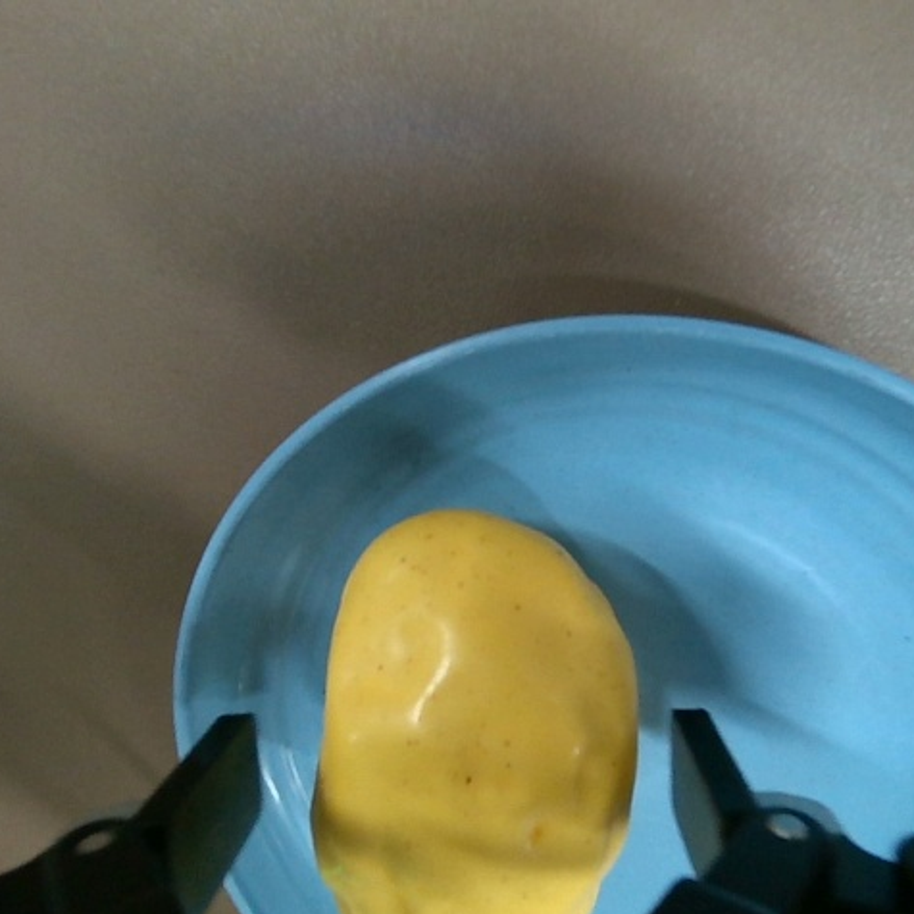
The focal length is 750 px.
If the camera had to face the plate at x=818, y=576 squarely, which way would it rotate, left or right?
right
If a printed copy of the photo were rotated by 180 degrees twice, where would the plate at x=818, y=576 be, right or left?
right
